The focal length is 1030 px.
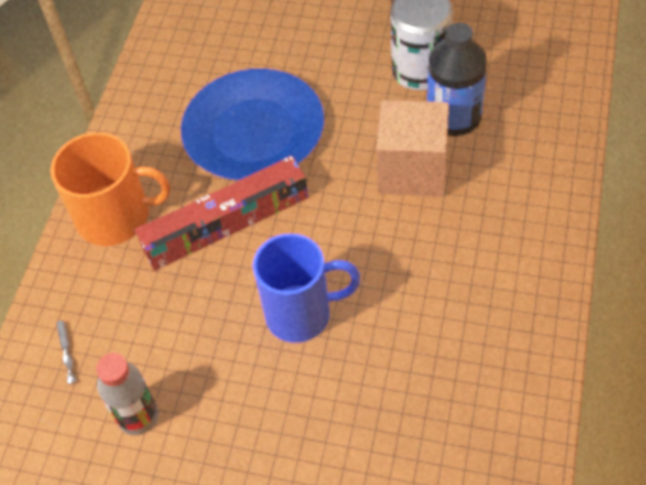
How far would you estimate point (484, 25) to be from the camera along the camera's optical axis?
136.6cm

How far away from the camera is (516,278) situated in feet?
3.784

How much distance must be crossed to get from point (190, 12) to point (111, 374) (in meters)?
0.621

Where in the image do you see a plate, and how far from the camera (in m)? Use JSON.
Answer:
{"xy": [251, 122], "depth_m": 1.298}

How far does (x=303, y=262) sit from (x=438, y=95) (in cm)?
27.0

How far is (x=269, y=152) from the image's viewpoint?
4.164ft

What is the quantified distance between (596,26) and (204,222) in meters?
0.583

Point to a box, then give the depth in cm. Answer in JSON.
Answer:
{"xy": [412, 148], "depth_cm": 115.2}

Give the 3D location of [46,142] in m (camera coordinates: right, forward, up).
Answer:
(-0.646, 2.366, 0.234)

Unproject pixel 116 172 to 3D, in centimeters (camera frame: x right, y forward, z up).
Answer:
(-25.2, 123.8, 8.5)

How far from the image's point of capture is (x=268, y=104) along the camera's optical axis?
1.312 m

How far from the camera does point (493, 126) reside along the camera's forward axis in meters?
1.272

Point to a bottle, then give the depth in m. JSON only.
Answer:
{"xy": [458, 78], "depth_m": 1.182}

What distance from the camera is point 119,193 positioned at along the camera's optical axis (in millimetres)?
1149

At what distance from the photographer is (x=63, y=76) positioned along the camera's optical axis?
2.475m

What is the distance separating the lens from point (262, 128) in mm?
1291
